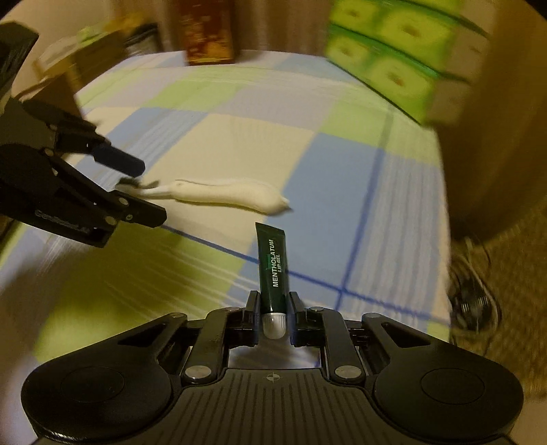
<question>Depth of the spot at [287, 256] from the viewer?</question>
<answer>0.190 m</answer>
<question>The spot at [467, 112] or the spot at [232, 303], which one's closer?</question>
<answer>the spot at [232, 303]</answer>
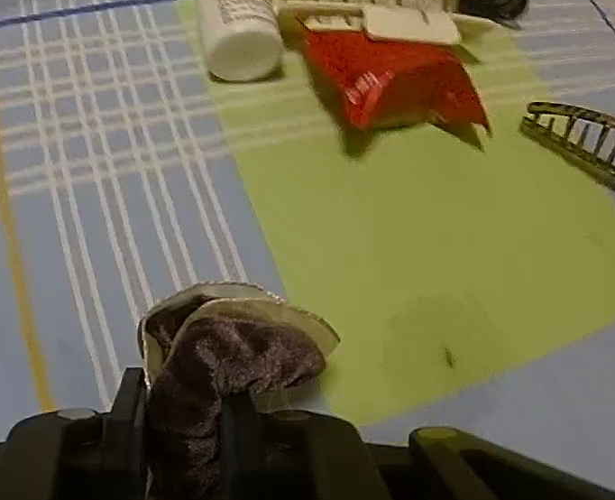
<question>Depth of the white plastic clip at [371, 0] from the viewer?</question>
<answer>0.225 m</answer>
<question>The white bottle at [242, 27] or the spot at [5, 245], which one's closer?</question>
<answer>the spot at [5, 245]</answer>
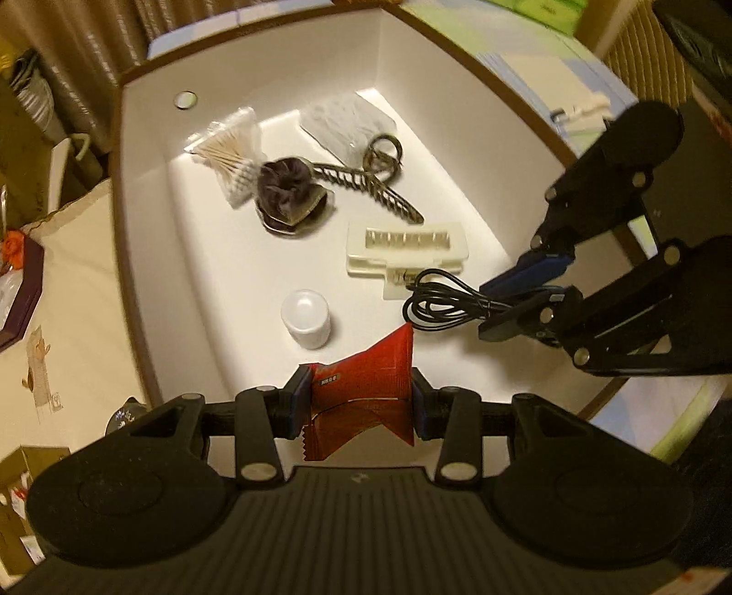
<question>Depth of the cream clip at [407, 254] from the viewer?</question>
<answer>0.235 m</answer>
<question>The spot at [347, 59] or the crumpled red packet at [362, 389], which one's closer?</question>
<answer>the crumpled red packet at [362, 389]</answer>
